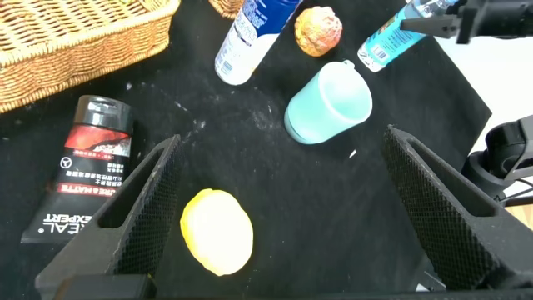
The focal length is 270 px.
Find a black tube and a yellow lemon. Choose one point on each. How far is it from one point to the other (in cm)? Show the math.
Black tube: at (83, 167), depth ≈ 22.4 cm
Yellow lemon: at (216, 231), depth ≈ 23.6 cm
Offset across the image ≈ 12.3 cm
Depth offset = 23.6 - 22.4 = 1.2 cm
Distance = √(offset across the image² + depth offset²) = √(12.3² + 1.2²) = 12.4 cm
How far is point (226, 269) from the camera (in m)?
0.23
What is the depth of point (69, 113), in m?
0.26
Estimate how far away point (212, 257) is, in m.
0.23
